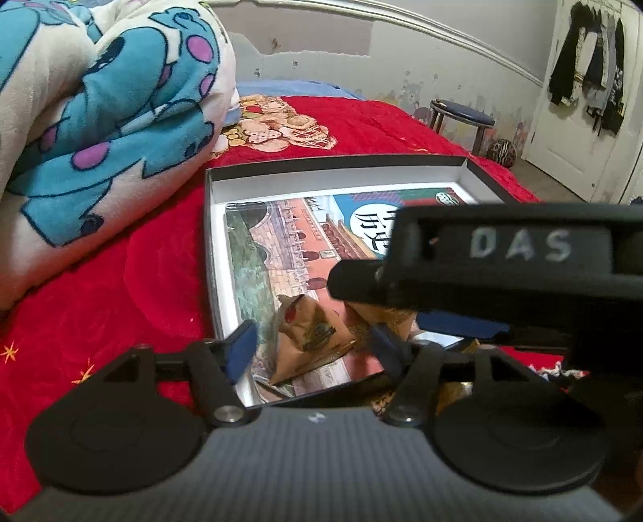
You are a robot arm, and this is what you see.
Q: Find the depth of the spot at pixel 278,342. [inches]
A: 6.0 in.
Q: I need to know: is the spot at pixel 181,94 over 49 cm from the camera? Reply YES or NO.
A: NO.
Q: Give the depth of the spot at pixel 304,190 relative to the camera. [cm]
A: 30.3 cm.
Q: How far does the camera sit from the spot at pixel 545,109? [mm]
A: 1942 mm.
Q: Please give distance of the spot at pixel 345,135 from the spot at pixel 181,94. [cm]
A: 29.3 cm.
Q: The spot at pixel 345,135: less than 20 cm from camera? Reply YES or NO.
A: NO.
